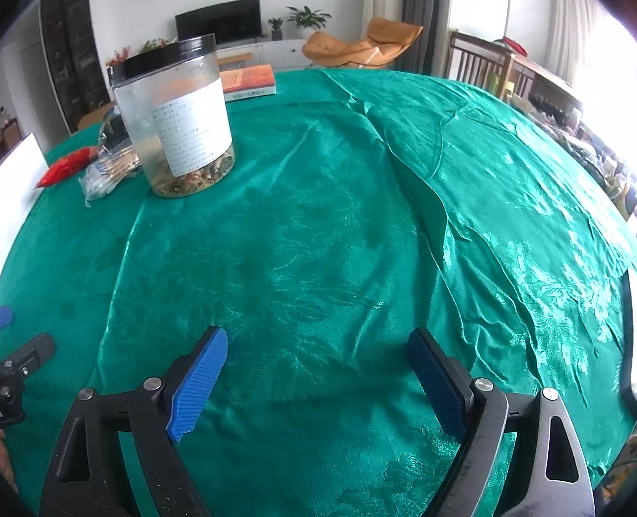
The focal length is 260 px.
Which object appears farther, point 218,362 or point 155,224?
point 155,224

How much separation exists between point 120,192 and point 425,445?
0.302 m

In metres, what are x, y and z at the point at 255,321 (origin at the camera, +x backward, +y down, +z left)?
(-0.123, 0.031, 0.031)

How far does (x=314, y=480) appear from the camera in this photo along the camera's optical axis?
0.077m

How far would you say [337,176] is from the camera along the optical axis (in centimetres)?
19.3

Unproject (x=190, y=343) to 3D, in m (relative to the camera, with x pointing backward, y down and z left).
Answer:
(-0.114, 0.042, 0.064)

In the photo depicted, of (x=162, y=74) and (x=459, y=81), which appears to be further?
(x=459, y=81)

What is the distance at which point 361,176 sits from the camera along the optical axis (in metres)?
0.194

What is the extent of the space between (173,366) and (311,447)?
0.064 meters

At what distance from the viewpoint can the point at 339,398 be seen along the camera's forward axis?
0.329 feet

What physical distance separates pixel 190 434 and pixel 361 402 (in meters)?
0.079

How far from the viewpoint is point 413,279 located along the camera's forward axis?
13.6 centimetres

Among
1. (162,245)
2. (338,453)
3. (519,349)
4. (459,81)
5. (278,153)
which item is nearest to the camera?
(338,453)

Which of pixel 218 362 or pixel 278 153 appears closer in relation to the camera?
pixel 218 362

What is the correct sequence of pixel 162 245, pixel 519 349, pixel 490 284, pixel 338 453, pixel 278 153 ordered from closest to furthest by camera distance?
pixel 338 453
pixel 519 349
pixel 490 284
pixel 162 245
pixel 278 153

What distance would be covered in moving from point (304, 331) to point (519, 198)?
23.1 cm

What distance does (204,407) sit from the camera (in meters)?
0.095

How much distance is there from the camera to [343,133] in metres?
0.240

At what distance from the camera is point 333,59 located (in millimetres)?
1414

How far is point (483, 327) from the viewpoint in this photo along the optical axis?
0.383ft

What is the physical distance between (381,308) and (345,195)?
8.8 cm

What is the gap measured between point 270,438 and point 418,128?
311 mm

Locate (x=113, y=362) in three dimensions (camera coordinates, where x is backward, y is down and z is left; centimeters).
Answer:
(-10.3, 5.8, 11.4)
